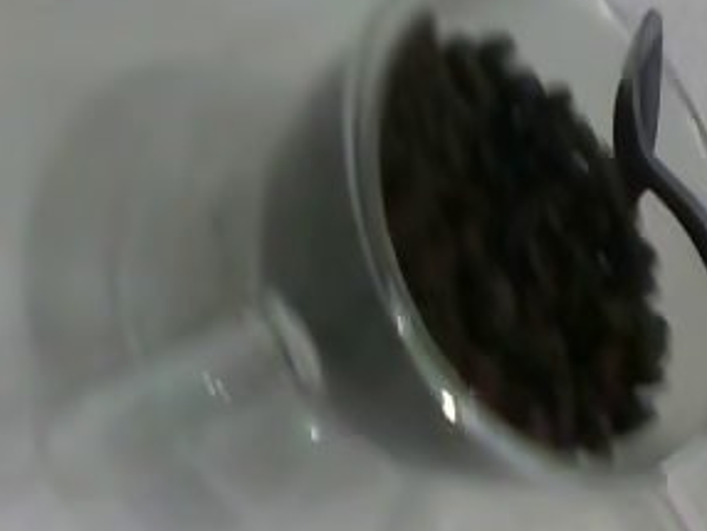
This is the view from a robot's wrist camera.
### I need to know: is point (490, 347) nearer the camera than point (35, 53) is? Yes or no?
Yes.

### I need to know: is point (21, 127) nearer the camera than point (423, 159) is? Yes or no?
No.

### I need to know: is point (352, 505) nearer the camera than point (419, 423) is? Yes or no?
No.

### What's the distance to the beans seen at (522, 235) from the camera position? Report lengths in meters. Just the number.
0.245

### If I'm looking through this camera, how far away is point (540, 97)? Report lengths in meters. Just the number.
0.259

